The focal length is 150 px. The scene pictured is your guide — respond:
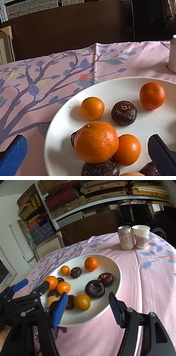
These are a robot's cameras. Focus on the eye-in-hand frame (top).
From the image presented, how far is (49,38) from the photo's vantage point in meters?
1.03

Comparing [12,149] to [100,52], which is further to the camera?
[100,52]

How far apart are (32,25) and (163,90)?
1007 mm

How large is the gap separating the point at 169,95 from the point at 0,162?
0.27 meters

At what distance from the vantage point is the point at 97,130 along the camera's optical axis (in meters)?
0.15

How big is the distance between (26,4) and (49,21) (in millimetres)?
230

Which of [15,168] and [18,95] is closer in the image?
[15,168]

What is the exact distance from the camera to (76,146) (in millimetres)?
147

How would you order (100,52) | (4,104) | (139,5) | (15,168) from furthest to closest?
(139,5) → (100,52) → (4,104) → (15,168)

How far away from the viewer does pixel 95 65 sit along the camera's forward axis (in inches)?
15.86

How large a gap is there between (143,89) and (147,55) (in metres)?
0.24

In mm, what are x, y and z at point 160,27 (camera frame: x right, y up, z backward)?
(517, 437, -962)

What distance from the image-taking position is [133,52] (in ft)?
1.51

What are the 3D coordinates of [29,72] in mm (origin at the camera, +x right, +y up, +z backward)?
(-172, 47, -426)

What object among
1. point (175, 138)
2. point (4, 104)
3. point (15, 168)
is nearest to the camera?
point (15, 168)

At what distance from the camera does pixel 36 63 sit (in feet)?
1.52

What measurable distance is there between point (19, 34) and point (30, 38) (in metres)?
0.09

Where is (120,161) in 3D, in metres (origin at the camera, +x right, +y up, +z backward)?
(0.036, -0.081, -0.154)

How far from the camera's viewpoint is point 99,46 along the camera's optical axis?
528 mm

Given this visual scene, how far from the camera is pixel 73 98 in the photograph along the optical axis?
25.2 cm

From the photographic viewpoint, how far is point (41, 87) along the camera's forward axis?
0.36 meters

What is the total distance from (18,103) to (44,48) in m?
0.82
